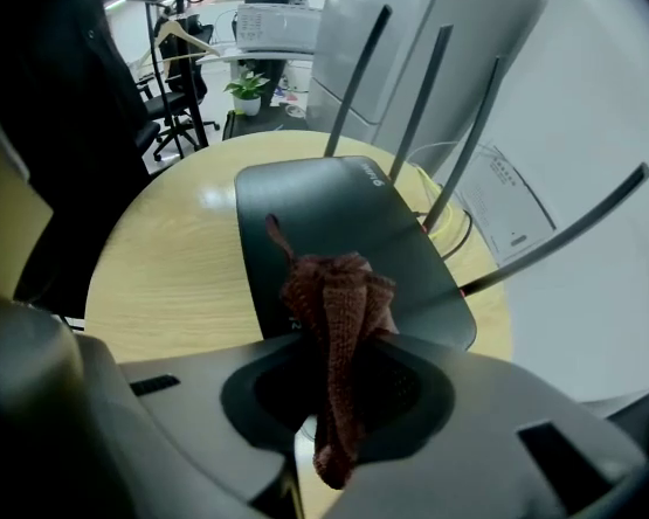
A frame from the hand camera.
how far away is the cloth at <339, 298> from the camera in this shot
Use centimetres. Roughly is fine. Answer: Around 9 centimeters.
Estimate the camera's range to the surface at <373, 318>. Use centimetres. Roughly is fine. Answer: Around 9 centimeters.
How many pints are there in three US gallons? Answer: 24 pints
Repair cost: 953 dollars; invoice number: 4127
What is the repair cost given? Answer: 953 dollars
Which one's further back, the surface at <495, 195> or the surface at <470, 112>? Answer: The surface at <470, 112>.
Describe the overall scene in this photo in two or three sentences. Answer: A gripper is holding a brown knitted cloth over a dark router with several antennas, which sits on a round, light wood table. Behind the table are office chairs, a potted plant in a white pot and a clothes hanger. A pale wall is on the right.
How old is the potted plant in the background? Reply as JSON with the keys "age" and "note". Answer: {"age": null, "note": "The plant's age can't be told from the photo."}
